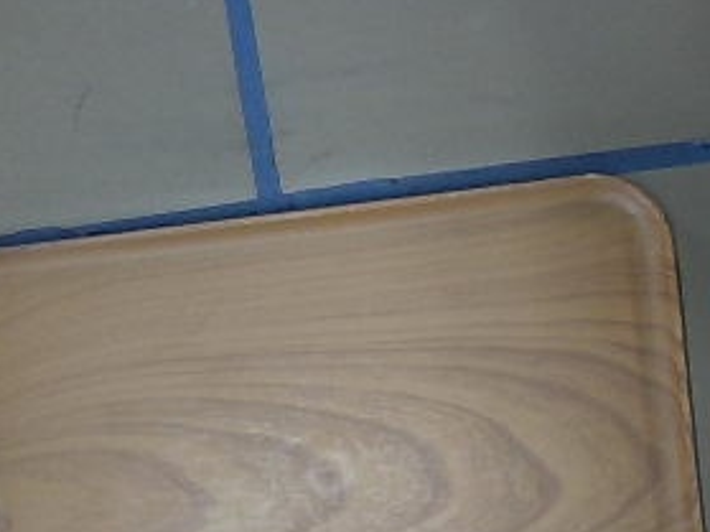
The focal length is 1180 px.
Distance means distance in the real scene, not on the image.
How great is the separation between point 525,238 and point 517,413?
0.245 feet

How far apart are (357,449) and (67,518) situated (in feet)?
0.422

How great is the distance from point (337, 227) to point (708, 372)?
170 mm

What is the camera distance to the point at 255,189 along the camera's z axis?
0.509m

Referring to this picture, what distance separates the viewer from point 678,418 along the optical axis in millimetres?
490

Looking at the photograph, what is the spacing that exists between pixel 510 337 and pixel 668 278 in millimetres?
71

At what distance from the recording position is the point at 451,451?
50.2 centimetres

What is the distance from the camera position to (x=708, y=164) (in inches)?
19.21

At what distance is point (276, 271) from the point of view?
0.508 m

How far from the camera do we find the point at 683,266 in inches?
19.30

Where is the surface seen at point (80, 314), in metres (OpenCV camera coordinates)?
(-0.114, 0.021, 0.517)

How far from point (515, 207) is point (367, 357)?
8.9 centimetres

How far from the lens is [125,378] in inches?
20.32

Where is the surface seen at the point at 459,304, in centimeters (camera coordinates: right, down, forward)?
(4.4, 1.6, 49.9)

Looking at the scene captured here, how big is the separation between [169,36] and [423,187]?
11.9 centimetres

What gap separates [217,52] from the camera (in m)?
0.509

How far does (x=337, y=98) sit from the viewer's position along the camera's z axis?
19.85 inches

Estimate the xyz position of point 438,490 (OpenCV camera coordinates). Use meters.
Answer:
(0.036, 0.096, 0.503)
